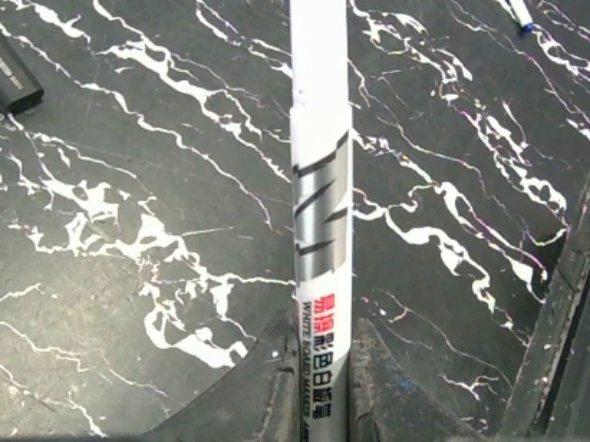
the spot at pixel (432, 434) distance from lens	8 centimetres.
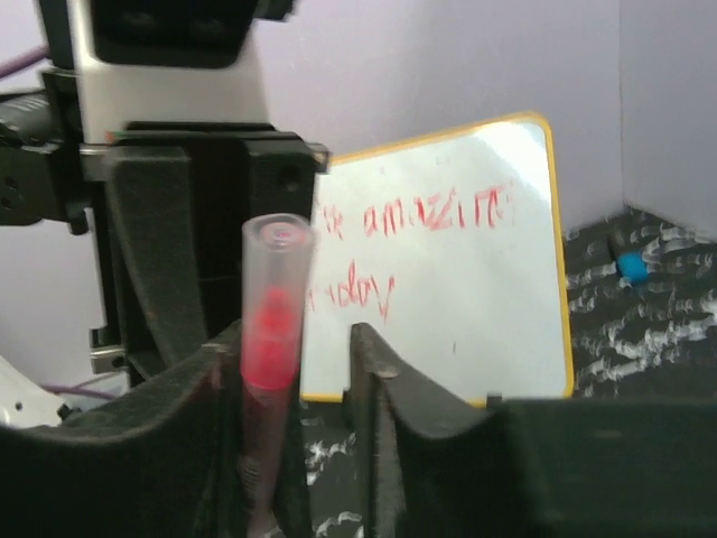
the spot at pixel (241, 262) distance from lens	16 centimetres.
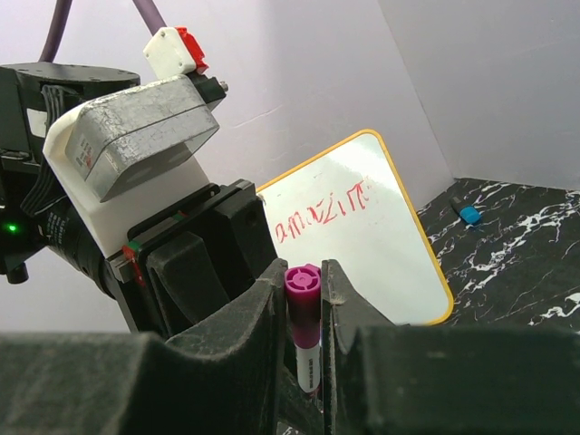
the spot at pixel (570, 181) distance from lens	58 centimetres.
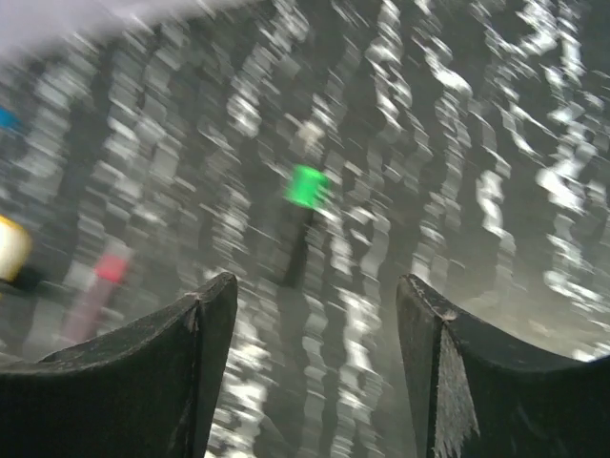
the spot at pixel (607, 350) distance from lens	26 centimetres.
